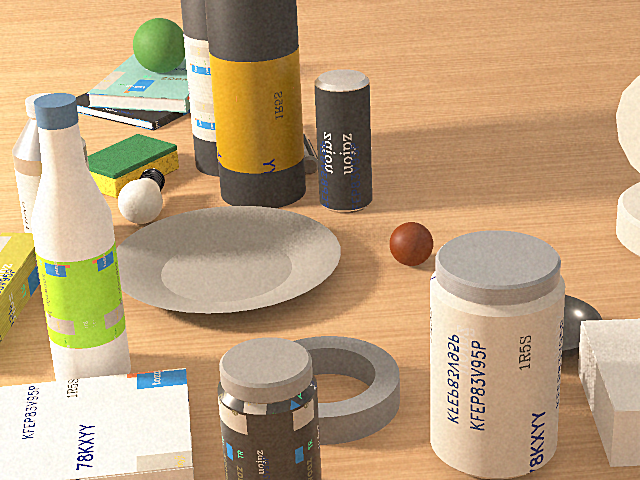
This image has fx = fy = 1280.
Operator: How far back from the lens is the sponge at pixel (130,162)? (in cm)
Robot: 133.2
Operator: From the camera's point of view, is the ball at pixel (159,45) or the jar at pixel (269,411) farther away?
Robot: ball
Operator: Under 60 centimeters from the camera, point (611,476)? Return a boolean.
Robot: false
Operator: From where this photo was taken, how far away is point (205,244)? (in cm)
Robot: 121.0
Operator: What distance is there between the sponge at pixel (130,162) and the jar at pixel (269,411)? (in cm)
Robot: 59.0
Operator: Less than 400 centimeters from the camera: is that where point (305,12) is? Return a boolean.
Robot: true
